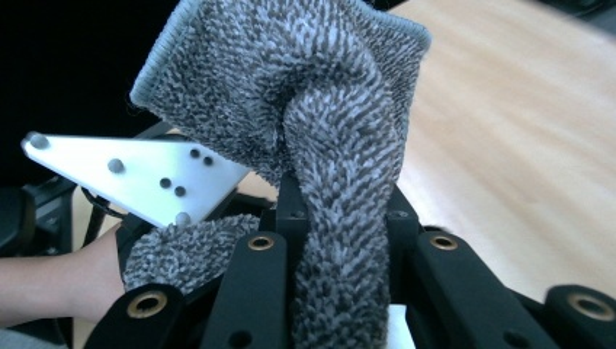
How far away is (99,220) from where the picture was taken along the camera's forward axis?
0.33 meters

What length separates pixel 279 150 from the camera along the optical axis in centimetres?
9.8

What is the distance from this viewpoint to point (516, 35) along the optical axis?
34.6 centimetres

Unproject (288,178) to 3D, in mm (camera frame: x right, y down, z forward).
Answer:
(-6, 1, 98)

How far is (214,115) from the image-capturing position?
0.09 meters

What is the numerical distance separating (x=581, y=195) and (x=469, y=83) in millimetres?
147

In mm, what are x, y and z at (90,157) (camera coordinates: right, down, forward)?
(-100, -8, 145)

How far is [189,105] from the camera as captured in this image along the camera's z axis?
0.298 feet

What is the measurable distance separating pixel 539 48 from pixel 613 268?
230 mm

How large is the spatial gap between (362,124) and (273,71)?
1.05 inches

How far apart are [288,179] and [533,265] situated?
22.5cm

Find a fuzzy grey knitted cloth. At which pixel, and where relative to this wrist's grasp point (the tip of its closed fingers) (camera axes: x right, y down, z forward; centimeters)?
(326, 138), offset (-0.4, -1.8, -3.1)

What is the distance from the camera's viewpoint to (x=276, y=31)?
8.0 cm

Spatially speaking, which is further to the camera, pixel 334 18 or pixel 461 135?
pixel 461 135

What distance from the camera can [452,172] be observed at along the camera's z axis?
282 mm

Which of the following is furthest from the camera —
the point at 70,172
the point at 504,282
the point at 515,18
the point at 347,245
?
the point at 515,18

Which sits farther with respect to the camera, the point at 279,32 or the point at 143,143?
the point at 143,143

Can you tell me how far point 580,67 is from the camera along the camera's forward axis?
30.4cm
